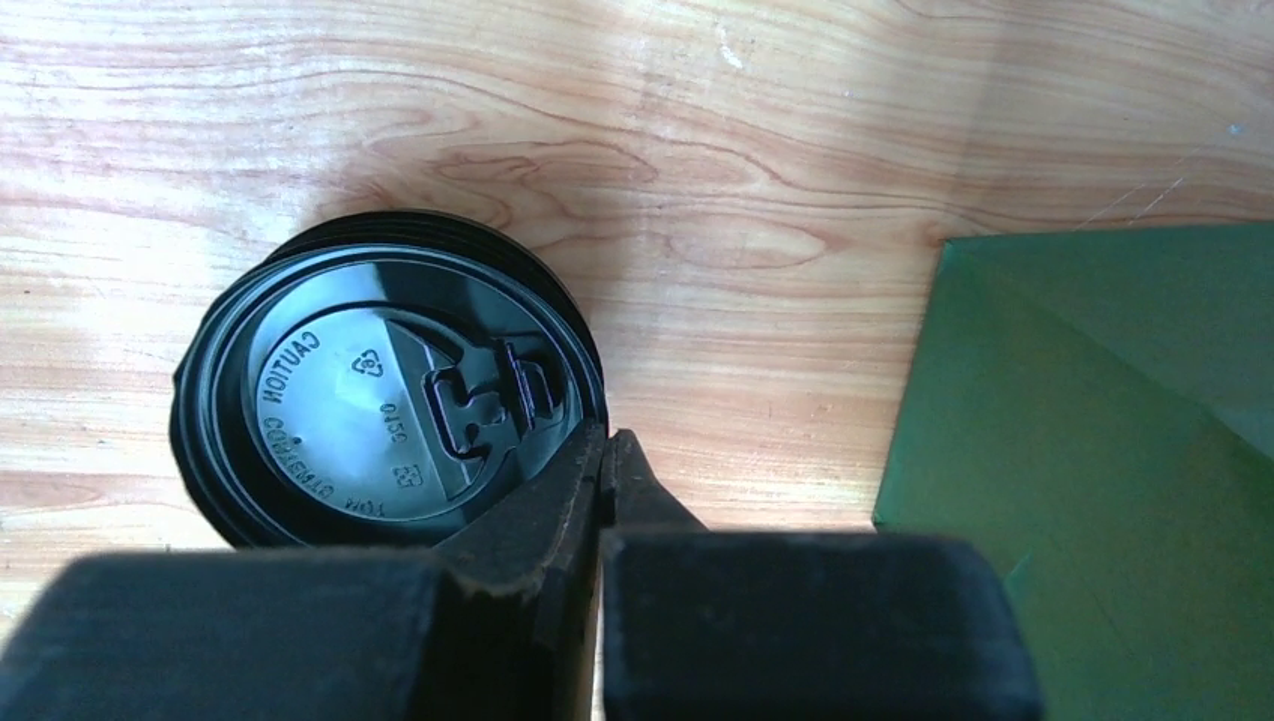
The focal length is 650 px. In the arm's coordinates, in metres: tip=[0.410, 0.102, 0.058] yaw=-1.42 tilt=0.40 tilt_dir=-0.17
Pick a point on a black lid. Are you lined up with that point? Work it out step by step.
Black lid: pixel (391, 368)
Spot straight below the gripper: (592, 353)
Offset right in the image ≈ -0.046 m
Offset up in the image ≈ 0.017 m, after correcting for the viewing angle (in raw pixels, the point is below the landing spot)
Image right, in the arm's axes = (cos(yaw), sin(yaw)) = (cos(-1.42), sin(-1.42)) = (0.150, -0.989)
Image up, in the arm's axes = (-sin(yaw), cos(yaw)) = (0.989, 0.150)
Move = offset right * image right + offset up * image up = -0.046 * (0.150, -0.989) + 0.017 * (0.989, 0.150) = (0.010, 0.048) m
New position = tip + move = (0.410, 0.102) + (0.010, 0.048) = (0.420, 0.150) m
Length of the move = sqrt(0.010^2 + 0.048^2) = 0.049 m
Lined up (within 0.02 m)? 0.049 >= 0.02, so no
